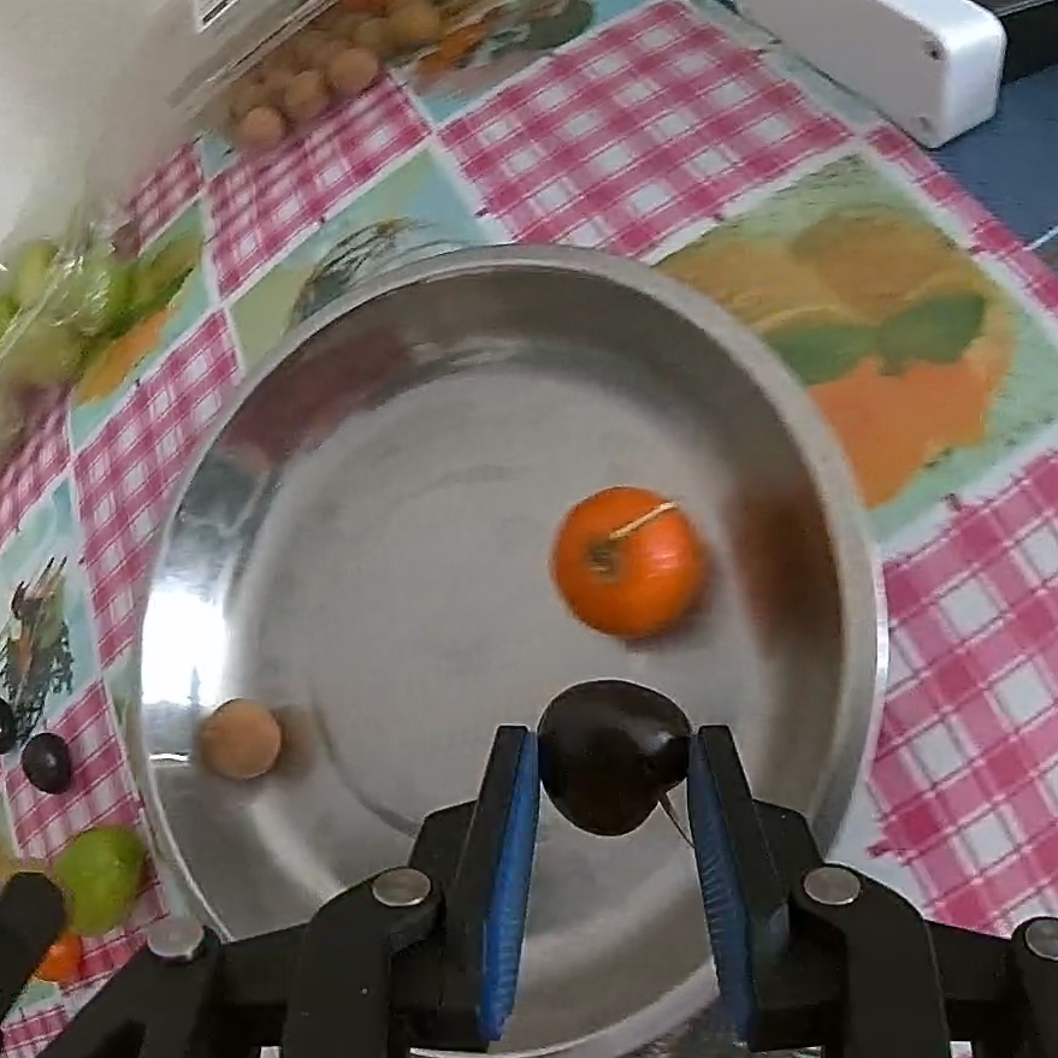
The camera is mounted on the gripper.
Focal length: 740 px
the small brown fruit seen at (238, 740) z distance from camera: 21.2 cm
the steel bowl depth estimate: 23.7 cm
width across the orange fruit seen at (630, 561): 3.9 cm
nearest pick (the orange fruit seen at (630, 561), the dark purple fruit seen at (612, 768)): The dark purple fruit
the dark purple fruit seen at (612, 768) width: 2.6 cm
